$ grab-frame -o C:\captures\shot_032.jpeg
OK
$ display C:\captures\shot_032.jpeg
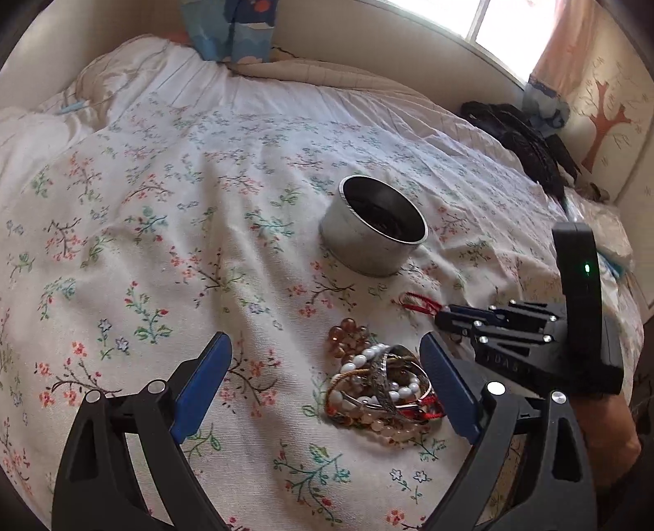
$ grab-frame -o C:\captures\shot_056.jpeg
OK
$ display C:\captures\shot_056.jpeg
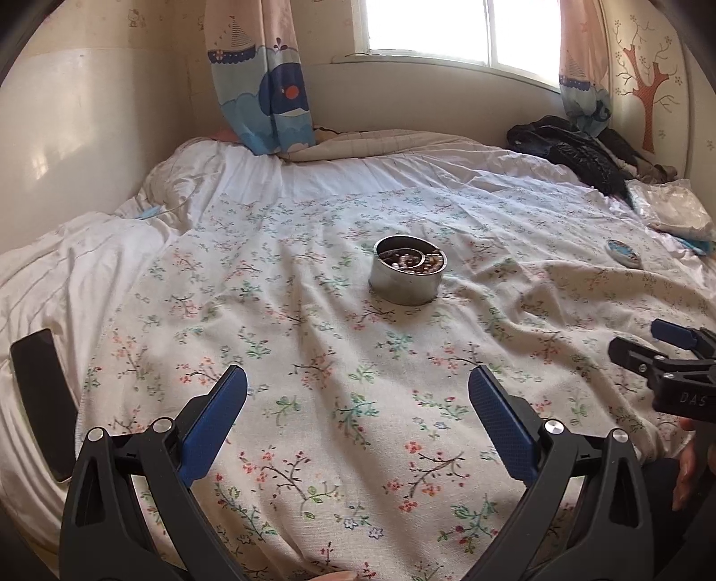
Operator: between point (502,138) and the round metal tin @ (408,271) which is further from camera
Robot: point (502,138)
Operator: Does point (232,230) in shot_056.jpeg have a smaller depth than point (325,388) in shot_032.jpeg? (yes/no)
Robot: no
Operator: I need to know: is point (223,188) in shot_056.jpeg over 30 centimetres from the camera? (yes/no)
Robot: yes
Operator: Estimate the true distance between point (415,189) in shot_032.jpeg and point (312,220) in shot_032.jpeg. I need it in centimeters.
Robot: 17.0 centimetres
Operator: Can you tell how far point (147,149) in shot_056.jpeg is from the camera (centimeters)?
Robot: 65.4 centimetres
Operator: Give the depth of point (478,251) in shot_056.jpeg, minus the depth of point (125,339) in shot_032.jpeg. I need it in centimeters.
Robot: 27.3 centimetres
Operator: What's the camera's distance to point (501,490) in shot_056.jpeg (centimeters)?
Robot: 12.9 centimetres
